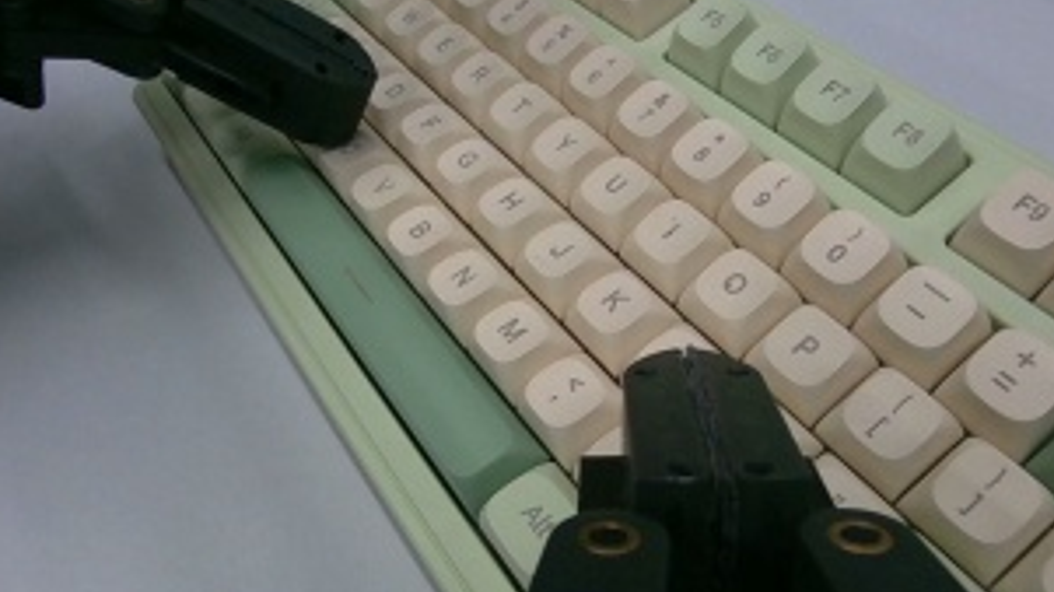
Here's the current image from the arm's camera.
**Question:** How far is the keyboard at (639,180) away from the green spacebar at (467,429)?
**Answer:** It comes to 2.5 inches.

**Question:** Find the true width of the green spacebar at (467,429).
**Answer:** Around 0.7 inches across.

**Question:** What's the z-distance of the keyboard from the camera?
**Answer:** Maybe 6.4 inches.

